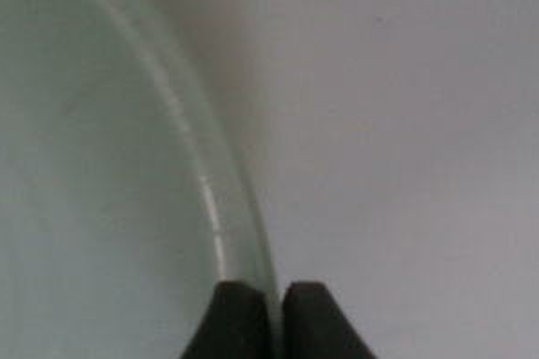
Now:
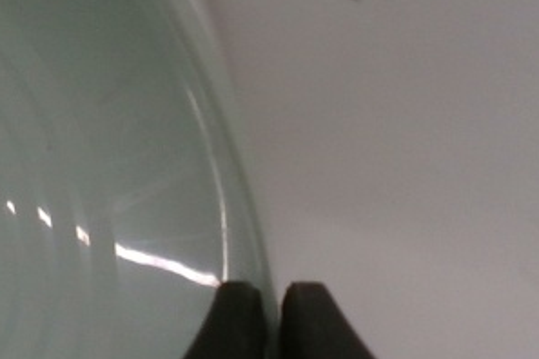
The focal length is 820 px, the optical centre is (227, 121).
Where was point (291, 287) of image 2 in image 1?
on the gripper
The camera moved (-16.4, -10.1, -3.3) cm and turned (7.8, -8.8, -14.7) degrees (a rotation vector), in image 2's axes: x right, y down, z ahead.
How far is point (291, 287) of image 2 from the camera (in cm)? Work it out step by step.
Same point in image 1: it moves with the camera, so can't triangulate
Estimated depth ~ 11.6 cm
